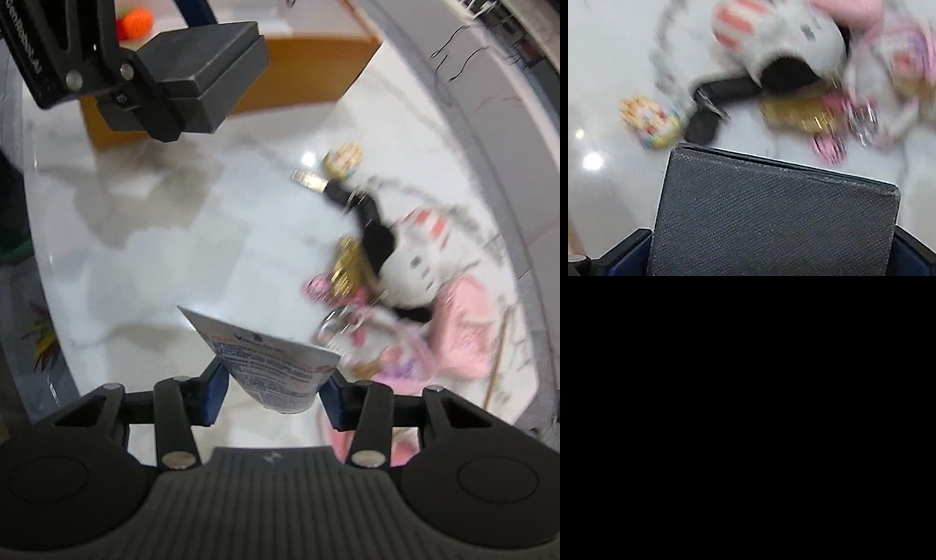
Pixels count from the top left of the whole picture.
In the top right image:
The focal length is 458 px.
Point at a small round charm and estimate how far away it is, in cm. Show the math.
Position in the image: (650, 120)
Edge pixels: (633, 133), (666, 107)
Apparent span = √((666 - 633)² + (133 - 107)²) = 42 px
Actual span ≈ 3.2 cm
Distance = focal length × actual span / apparent span = 458 × 3.2 / 42 = 34.9 cm
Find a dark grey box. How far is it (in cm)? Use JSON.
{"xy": [769, 257], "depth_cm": 12.9}
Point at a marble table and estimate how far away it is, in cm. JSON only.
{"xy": [598, 37], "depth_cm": 40.4}
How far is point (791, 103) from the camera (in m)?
0.38
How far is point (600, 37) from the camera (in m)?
0.41
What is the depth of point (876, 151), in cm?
37.8
